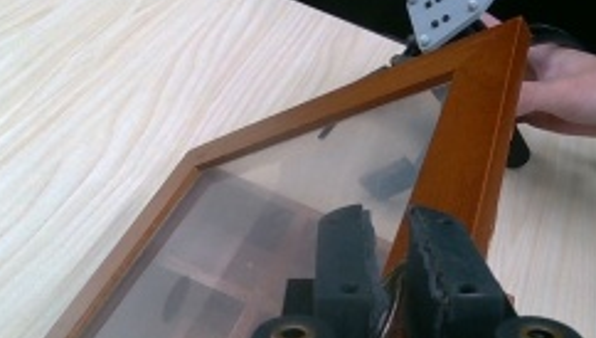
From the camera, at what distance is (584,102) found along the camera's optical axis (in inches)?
13.46

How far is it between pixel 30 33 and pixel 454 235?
441mm

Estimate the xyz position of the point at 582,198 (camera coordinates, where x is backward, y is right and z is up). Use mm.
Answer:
(-433, 240, -25)

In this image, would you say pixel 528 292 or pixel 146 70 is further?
pixel 146 70

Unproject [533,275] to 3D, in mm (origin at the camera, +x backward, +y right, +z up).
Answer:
(-371, 171, -77)

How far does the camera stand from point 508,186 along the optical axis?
16.85 inches

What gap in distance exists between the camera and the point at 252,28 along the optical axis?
50.3 centimetres

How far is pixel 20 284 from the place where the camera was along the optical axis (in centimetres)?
30.3

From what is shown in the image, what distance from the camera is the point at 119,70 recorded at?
1.431 feet

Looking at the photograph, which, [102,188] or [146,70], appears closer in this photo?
[102,188]

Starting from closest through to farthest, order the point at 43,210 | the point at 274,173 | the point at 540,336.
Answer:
the point at 540,336 → the point at 274,173 → the point at 43,210

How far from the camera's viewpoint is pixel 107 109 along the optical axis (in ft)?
1.33

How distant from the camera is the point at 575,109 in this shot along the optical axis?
1.130 feet

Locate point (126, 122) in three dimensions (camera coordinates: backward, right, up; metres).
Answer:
(-0.401, -0.123, 0.033)

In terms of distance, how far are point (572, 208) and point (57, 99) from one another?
40.7 cm

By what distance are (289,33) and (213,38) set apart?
0.07m

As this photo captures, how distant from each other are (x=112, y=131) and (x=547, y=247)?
1.089 ft

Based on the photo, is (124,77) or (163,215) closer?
(163,215)

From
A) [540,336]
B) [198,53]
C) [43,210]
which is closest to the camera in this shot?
[540,336]

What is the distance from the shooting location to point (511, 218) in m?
0.40

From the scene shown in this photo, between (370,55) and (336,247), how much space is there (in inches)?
17.23

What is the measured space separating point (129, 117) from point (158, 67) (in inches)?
2.40

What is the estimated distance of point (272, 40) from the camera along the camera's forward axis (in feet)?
1.63
